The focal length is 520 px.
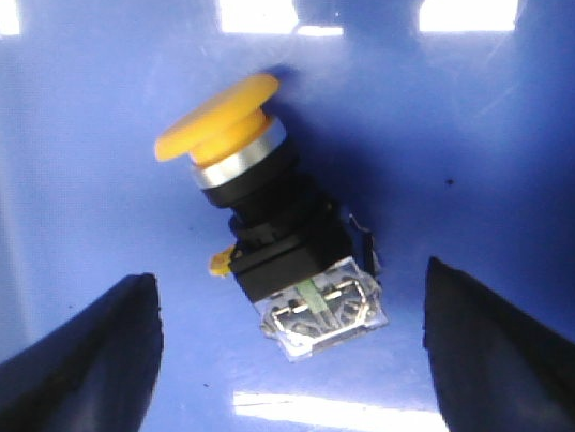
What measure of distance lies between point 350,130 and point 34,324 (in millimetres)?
146

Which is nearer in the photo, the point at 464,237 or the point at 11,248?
the point at 464,237

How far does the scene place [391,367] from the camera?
0.192 m

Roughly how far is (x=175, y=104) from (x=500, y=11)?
0.098m

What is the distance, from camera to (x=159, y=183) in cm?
17.8

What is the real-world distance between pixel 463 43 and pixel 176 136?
8.1cm

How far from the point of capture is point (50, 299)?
204mm

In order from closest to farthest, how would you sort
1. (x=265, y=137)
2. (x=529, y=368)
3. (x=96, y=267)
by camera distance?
(x=529, y=368)
(x=265, y=137)
(x=96, y=267)

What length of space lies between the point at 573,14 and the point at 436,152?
4.9 cm

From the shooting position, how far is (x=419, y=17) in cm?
14.0

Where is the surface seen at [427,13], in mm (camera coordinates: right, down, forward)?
(38, -55, 140)

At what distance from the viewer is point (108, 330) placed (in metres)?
0.093

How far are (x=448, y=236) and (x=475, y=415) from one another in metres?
0.075

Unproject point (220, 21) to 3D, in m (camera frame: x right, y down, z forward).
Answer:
(-0.020, -0.057, 0.151)

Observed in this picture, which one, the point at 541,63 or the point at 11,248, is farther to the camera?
the point at 11,248

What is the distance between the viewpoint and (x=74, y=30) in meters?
0.160

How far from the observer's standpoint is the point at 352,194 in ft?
0.544

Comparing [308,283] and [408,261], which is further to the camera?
[408,261]

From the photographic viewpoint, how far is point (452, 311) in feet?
0.352

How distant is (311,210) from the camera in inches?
5.66

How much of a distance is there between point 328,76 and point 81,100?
0.081m

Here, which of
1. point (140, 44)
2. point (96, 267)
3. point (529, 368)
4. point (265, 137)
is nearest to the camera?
point (529, 368)

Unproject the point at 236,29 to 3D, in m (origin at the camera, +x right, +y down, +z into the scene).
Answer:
(-0.015, -0.055, 0.151)
